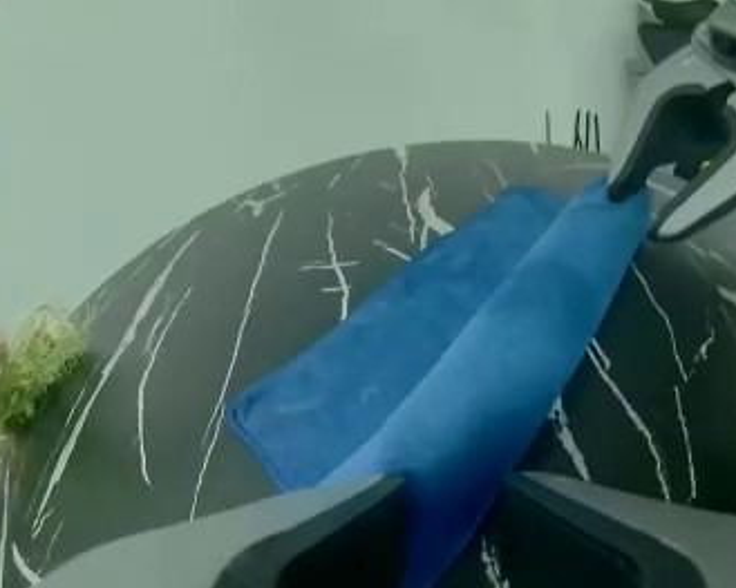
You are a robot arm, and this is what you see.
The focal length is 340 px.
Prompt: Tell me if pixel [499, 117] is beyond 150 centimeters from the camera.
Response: no

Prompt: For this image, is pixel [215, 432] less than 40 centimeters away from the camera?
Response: yes

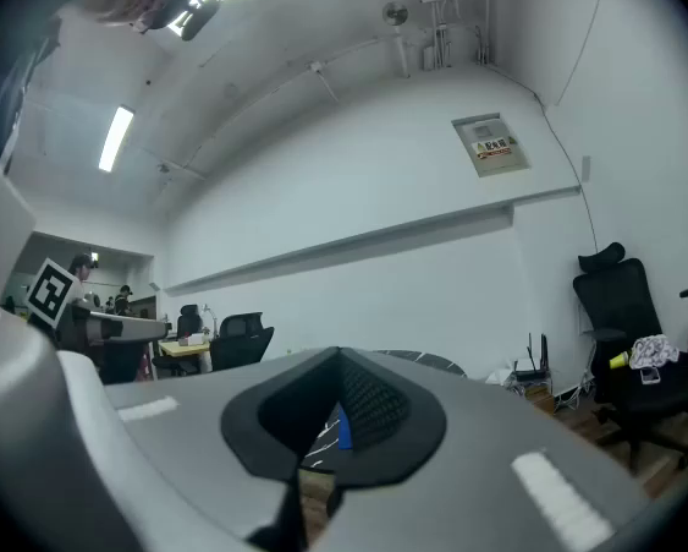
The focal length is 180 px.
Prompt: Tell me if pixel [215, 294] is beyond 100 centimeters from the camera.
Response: yes

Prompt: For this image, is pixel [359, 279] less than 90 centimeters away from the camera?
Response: no

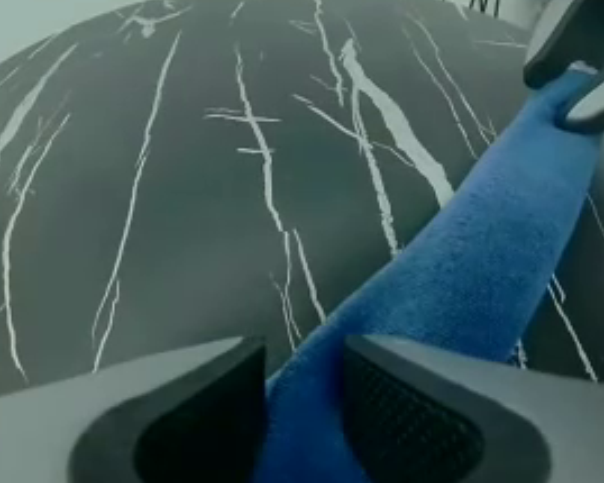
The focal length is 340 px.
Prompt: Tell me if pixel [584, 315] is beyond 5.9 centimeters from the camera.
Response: yes

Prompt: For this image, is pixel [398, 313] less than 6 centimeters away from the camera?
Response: no

